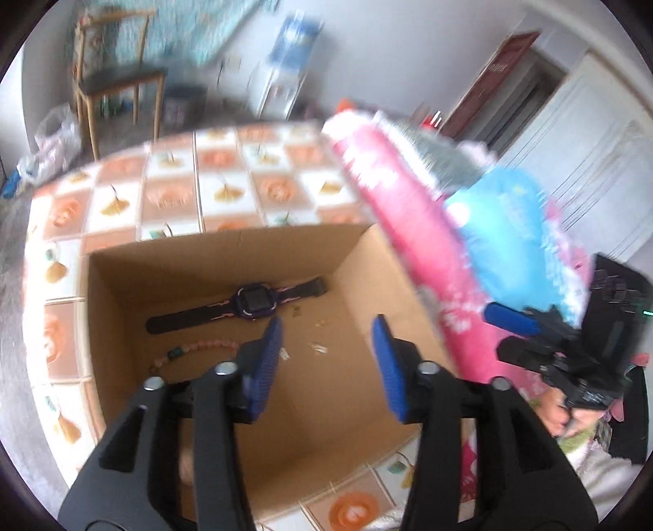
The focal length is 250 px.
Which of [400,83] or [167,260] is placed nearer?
[167,260]

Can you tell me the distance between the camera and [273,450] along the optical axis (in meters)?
0.205

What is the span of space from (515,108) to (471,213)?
3.825 m

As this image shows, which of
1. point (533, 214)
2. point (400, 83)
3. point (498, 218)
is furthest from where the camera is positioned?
point (400, 83)

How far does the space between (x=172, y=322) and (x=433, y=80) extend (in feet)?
9.207

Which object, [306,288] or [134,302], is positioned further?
[306,288]

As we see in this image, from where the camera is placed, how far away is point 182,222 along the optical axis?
1.032ft

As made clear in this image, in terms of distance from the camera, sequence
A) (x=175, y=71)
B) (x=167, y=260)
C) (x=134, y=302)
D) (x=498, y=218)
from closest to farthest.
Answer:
(x=167, y=260), (x=134, y=302), (x=498, y=218), (x=175, y=71)

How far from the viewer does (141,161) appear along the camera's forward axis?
1.110ft

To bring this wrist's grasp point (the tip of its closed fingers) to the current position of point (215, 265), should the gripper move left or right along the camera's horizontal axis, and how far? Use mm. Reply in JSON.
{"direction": "left", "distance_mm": 113}

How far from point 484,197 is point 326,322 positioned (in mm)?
434

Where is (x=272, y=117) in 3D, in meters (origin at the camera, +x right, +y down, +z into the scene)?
(-0.388, -1.001, 1.523)

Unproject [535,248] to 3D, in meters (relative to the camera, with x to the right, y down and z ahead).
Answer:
(0.465, -0.027, 0.420)

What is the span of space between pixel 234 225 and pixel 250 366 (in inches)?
11.98

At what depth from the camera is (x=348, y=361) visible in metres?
0.303

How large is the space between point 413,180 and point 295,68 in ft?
4.368

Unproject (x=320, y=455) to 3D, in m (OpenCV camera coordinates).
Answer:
(-0.008, 0.205, 0.205)

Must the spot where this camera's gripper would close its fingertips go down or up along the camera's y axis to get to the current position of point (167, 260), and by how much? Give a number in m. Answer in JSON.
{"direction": "up", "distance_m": 0.035}

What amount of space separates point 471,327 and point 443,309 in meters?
0.069

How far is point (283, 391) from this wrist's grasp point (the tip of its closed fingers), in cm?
17.1

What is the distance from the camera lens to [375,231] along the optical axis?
29.0 cm

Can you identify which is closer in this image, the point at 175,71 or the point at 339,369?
the point at 339,369

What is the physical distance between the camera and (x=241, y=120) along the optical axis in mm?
1334

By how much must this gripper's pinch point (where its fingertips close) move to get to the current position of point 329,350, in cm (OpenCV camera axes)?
(0.2, 7.9, 17.1)

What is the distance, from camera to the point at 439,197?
605mm

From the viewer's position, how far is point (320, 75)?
1.576m

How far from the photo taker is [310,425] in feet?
0.780
